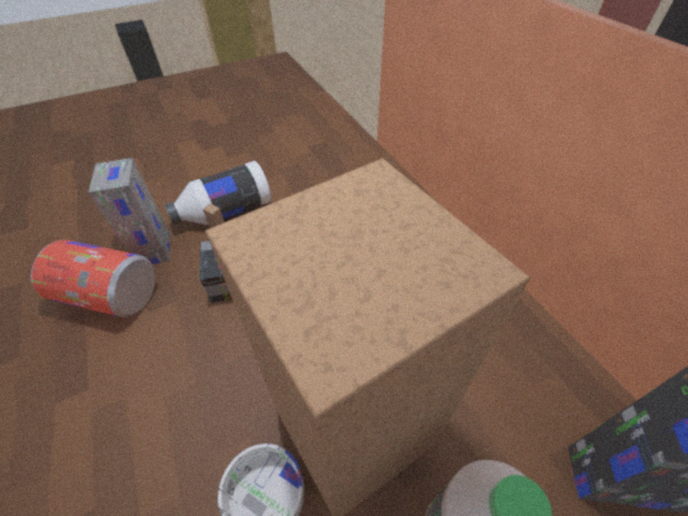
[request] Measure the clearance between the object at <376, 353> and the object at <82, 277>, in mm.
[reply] 209 mm
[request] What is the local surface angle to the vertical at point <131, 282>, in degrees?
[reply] 0°
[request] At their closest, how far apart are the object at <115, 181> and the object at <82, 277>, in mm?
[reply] 12 mm
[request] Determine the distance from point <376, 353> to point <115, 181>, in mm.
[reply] 411 mm
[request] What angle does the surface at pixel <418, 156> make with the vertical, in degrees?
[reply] 0°
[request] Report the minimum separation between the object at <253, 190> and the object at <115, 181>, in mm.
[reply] 9 mm
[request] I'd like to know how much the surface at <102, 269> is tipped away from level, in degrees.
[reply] 12°
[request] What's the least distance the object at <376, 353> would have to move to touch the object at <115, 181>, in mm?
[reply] 264 mm
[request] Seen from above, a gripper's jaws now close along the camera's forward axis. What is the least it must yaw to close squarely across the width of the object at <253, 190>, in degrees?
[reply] 31°
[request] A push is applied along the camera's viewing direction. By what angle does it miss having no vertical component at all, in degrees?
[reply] 49°
